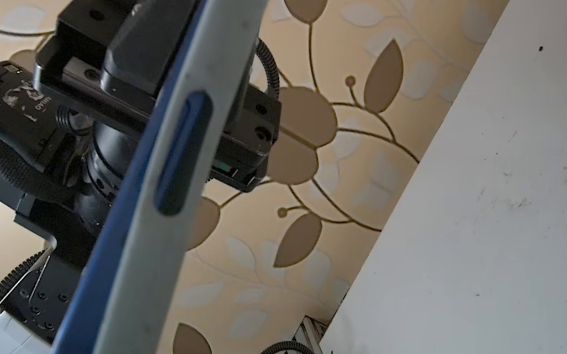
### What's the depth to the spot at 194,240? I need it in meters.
0.627 m

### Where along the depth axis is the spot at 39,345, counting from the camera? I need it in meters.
0.229 m

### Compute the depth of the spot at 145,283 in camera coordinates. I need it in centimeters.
6.2 cm

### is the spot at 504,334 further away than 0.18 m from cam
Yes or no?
Yes

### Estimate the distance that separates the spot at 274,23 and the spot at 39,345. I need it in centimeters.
51.6 cm

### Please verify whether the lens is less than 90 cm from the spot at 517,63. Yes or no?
Yes

